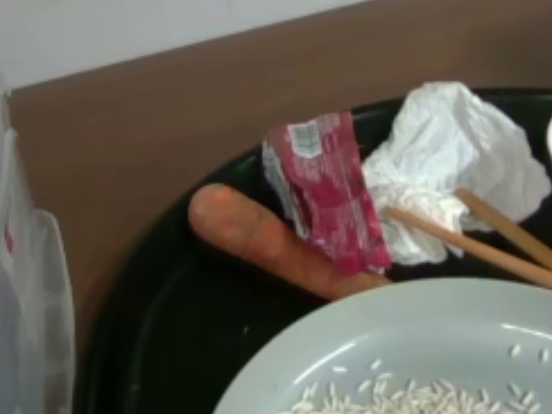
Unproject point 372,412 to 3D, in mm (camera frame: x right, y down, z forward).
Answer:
(35, 77, 289)

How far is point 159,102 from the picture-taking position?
21.20 inches

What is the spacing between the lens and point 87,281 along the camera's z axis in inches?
15.22

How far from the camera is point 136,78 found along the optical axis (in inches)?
22.84

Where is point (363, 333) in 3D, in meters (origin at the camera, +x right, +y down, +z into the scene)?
(0.035, 0.052, 0.314)

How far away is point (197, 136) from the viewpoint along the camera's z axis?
491 mm

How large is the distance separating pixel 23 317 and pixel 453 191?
22.0 cm

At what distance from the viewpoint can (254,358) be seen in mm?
297

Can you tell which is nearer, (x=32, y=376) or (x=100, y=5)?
(x=32, y=376)

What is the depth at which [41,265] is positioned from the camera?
39.3 centimetres

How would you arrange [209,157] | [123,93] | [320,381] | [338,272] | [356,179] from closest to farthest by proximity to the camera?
[320,381] < [338,272] < [356,179] < [209,157] < [123,93]

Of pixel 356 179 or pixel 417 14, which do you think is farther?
pixel 417 14

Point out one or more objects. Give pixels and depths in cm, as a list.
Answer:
- plate [451,324]: 31.4 cm

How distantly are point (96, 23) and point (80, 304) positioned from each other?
29.6 centimetres

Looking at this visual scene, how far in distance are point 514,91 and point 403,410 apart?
231mm

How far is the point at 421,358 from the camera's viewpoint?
0.309 metres

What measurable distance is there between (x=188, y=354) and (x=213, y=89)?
26.0 cm

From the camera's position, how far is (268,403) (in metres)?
0.292
